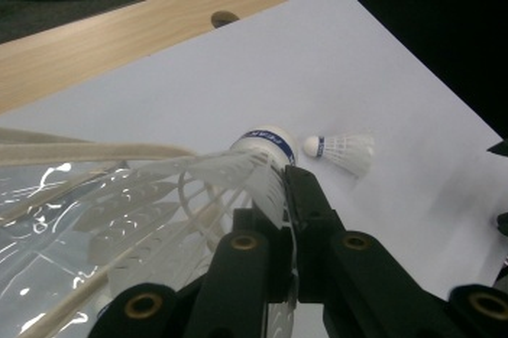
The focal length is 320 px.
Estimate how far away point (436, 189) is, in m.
0.43
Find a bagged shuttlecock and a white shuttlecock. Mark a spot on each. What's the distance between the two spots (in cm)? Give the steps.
Bagged shuttlecock: at (41, 234), depth ≈ 28.0 cm
White shuttlecock: at (348, 148), depth ≈ 36.8 cm
Gap across the image ≈ 31.4 cm
Depth gap = 36.8 - 28.0 = 8.8 cm
Total distance = sqrt(gap across the image^2 + depth gap^2) = sqrt(31.4^2 + 8.8^2) = 32.6 cm
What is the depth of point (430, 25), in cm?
64.7
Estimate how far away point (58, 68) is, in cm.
36.9
